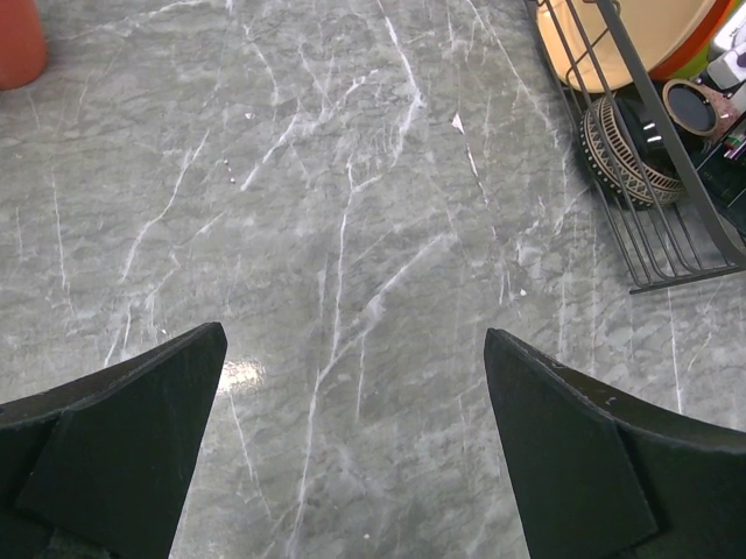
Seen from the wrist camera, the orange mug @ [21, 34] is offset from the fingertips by 227 millimetres left.
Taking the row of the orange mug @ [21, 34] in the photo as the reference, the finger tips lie below it.
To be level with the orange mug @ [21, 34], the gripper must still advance 231 millimetres.
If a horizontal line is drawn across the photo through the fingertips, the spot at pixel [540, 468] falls below it.
